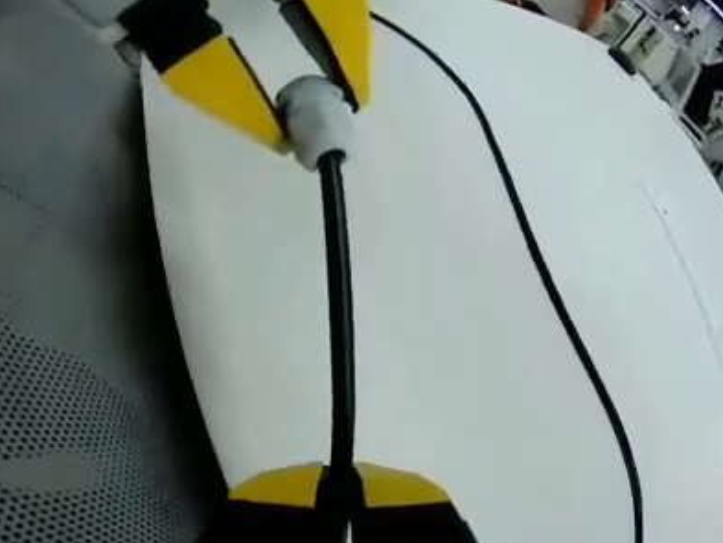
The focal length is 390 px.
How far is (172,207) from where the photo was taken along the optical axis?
8.48 inches

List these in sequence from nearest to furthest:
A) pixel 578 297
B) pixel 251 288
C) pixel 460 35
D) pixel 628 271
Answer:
1. pixel 251 288
2. pixel 578 297
3. pixel 628 271
4. pixel 460 35

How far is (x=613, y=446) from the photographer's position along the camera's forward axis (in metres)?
0.232

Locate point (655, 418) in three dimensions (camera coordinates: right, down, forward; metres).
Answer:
(0.270, 0.128, 0.259)

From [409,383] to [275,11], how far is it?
15.47 inches

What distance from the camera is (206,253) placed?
0.209m

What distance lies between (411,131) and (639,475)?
350 millimetres

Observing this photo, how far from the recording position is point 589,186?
1.202 feet

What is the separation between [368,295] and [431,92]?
0.231 meters

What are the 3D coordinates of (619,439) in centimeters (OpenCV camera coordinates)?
(20.6, 12.8, 23.7)

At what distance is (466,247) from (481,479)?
0.155 meters

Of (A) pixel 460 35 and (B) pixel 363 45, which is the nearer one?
(B) pixel 363 45

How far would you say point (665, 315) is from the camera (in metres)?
0.323

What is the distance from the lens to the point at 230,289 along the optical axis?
0.204 metres

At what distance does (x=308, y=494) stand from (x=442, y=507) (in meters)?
0.031

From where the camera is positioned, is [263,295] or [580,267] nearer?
[263,295]

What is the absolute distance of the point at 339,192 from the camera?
0.105 m

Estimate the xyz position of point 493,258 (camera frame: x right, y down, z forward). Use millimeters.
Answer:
(96, -10, 271)

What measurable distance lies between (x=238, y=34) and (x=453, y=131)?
0.226m

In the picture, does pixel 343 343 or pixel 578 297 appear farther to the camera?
pixel 578 297

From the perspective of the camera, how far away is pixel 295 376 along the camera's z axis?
194mm

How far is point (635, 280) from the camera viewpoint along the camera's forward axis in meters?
0.325

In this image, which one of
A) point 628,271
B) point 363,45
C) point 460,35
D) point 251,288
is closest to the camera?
point 363,45
